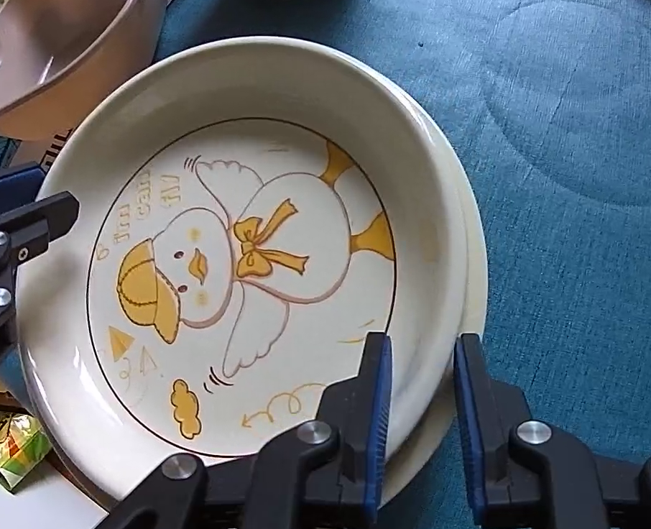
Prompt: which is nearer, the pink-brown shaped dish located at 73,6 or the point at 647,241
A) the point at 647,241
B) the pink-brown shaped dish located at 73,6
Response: A) the point at 647,241

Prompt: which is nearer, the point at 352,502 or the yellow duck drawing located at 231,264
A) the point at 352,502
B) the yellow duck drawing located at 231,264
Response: A) the point at 352,502

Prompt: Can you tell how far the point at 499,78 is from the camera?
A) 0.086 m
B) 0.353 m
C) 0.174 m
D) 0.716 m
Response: C) 0.174 m

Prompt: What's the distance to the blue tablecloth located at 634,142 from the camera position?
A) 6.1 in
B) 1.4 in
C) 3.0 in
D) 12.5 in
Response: A) 6.1 in

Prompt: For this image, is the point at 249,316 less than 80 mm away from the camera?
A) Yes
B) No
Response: B) No

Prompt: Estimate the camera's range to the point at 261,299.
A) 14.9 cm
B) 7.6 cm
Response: A) 14.9 cm

